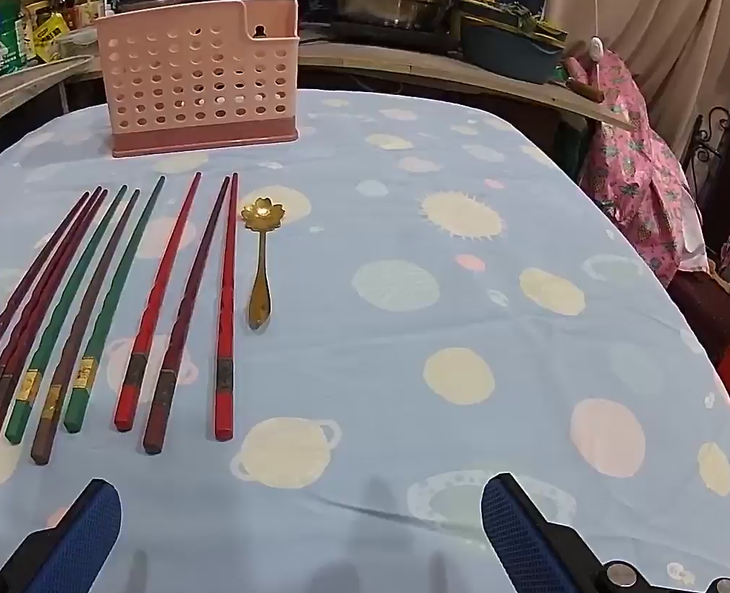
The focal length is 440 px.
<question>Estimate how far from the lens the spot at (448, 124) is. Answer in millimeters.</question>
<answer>524 millimeters.</answer>
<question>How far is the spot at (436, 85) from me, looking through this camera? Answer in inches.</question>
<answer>30.2 inches.</answer>
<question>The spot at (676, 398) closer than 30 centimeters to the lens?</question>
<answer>Yes.</answer>
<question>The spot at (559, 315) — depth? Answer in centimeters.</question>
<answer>25.6 centimeters.</answer>
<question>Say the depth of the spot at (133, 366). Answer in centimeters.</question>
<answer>18.5 centimeters.</answer>
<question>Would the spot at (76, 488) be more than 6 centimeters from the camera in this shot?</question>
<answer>Yes.</answer>
